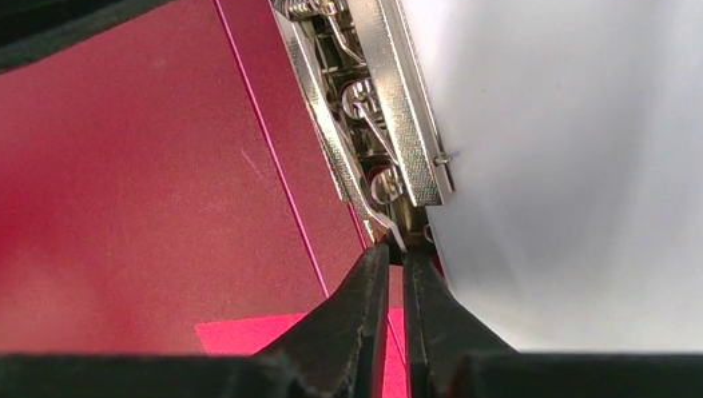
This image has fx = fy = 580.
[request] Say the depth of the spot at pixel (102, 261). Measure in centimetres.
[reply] About 21.4 centimetres from the camera.
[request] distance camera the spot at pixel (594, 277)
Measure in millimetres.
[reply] I'd say 126 millimetres.
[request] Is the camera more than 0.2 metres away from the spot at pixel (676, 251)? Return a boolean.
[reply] false
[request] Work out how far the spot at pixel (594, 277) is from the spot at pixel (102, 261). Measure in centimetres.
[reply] Just about 16.8 centimetres.
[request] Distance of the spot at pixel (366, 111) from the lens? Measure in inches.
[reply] Somewhere near 5.4 inches.
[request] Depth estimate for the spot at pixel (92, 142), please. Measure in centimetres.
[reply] 19.2 centimetres, roughly.
